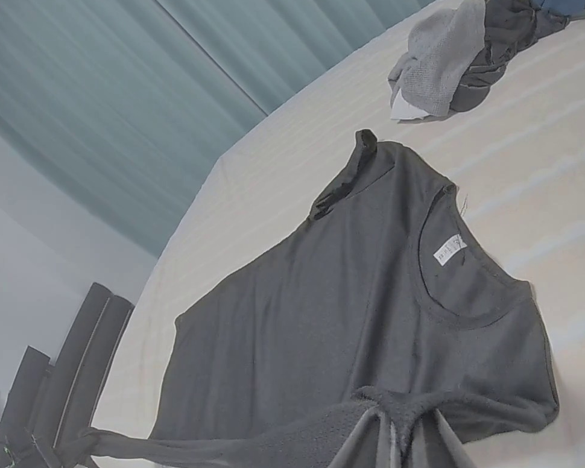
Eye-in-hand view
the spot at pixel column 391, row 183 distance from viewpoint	384 mm
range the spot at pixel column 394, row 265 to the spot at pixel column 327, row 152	402 mm
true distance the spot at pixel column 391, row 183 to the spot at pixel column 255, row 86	1512 mm
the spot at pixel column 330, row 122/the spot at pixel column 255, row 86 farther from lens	the spot at pixel column 255, row 86
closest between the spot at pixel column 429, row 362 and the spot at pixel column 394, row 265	the spot at pixel column 429, row 362
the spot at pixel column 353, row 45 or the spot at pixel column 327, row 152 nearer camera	the spot at pixel column 327, row 152
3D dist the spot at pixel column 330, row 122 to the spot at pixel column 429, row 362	691 mm
